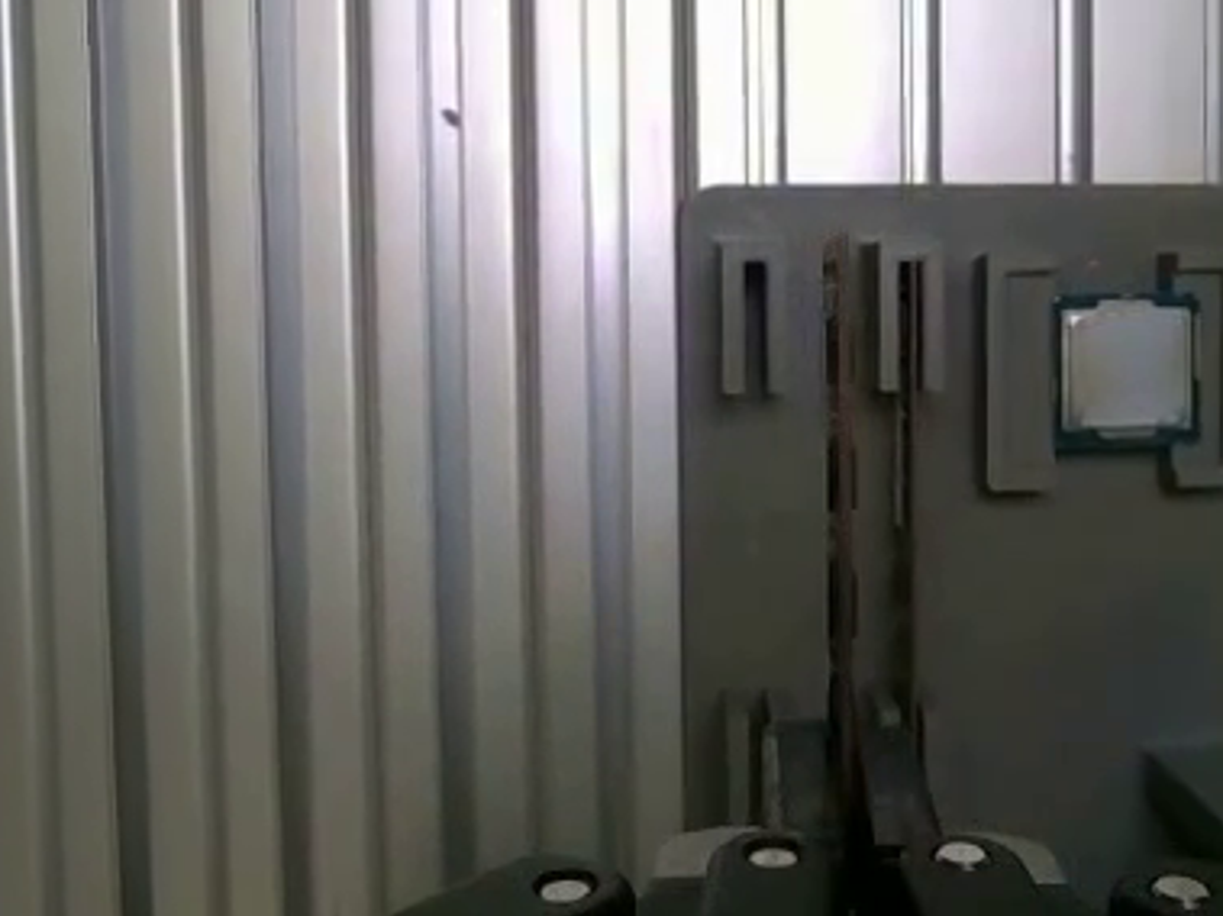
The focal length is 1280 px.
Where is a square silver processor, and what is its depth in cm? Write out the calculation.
Pixel: (1127, 353)
Opposite edges: (1127, 298), (1127, 440)
Size in the image = 440 - 298 = 142 px
Real size: about 3.4 cm
Distance = focal length * real size / size in the image = 1280 * 3.4 / 142 = 30.6 cm
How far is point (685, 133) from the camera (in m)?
0.315
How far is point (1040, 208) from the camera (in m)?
0.314
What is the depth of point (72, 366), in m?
0.307
